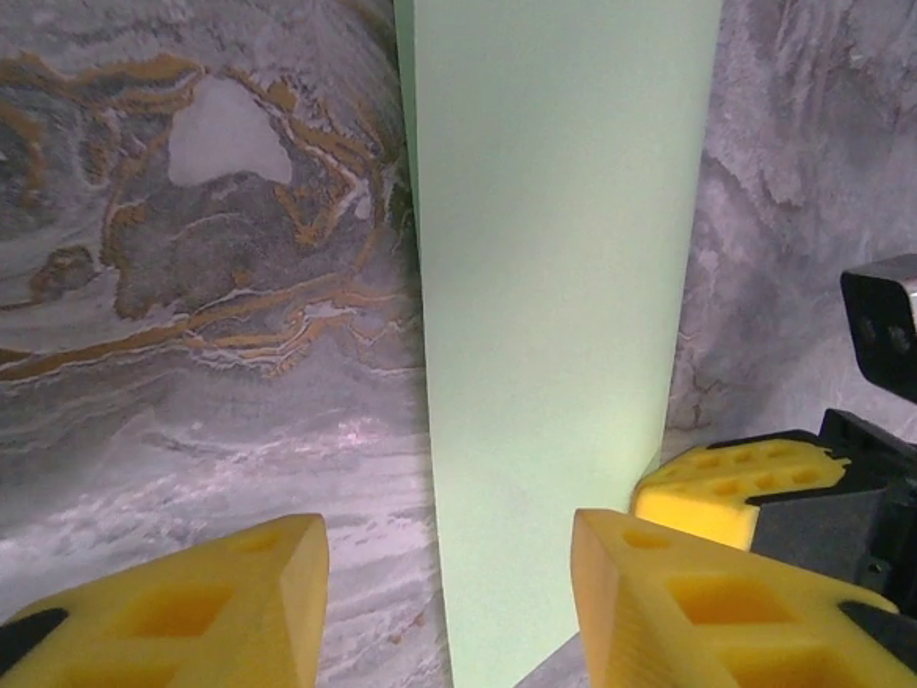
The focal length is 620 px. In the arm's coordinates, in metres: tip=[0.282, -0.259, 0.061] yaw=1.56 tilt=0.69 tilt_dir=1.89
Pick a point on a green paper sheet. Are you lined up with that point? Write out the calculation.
Green paper sheet: pixel (557, 76)
Going straight down, the gripper lands at: (310, 440)
Offset right in the image ≈ 0.066 m
Offset up in the image ≈ 0.076 m
Image right, in the arm's axes = (cos(yaw), sin(yaw)) = (cos(1.56), sin(1.56)) = (0.011, 1.000)
Image up, in the arm's axes = (-sin(yaw), cos(yaw)) = (-1.000, 0.011)
Move = offset right · image right + offset up · image up = 0.066 · (0.011, 1.000) + 0.076 · (-1.000, 0.011) = (-0.075, 0.067) m
Target = tip + move = (0.282, -0.259) + (-0.075, 0.067) = (0.207, -0.192) m
Distance to move = √((-0.075)² + 0.067²) = 0.101 m
Lined up (within 0.02 m)? 0.101 ≥ 0.02, so no
